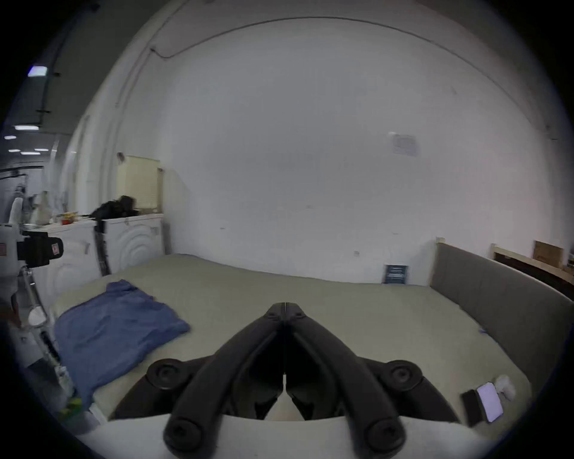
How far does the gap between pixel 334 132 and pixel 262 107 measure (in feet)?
1.863

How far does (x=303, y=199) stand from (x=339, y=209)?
24.3 centimetres

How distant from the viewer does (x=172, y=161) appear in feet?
4.154

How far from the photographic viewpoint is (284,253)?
45.17 inches

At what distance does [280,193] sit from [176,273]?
855 millimetres

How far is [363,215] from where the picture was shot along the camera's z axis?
1026 millimetres

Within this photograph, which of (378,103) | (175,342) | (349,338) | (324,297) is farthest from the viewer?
(378,103)

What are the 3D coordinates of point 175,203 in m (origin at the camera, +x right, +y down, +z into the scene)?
(-1.002, -0.236, 1.307)

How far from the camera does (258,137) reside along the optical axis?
3.574ft

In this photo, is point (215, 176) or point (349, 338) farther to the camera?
point (215, 176)

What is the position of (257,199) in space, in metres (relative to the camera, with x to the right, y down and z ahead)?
(-0.201, -0.207, 1.144)

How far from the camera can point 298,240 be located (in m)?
1.121

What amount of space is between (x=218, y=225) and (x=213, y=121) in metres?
0.877

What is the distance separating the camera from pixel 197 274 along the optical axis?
3.078ft

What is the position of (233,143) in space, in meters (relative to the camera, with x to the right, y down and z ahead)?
(-0.403, -0.648, 1.127)

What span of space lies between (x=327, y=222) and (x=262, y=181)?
1.688ft

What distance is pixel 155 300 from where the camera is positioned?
57.4cm

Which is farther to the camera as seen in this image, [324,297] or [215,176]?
[215,176]

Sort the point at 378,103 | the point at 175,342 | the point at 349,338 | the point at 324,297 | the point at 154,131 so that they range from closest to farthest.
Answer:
the point at 175,342 < the point at 349,338 < the point at 324,297 < the point at 378,103 < the point at 154,131

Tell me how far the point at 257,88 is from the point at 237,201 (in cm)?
94.1

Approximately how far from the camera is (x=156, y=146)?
1.276 meters

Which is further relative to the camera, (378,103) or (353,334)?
(378,103)

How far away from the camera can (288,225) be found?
1124 mm
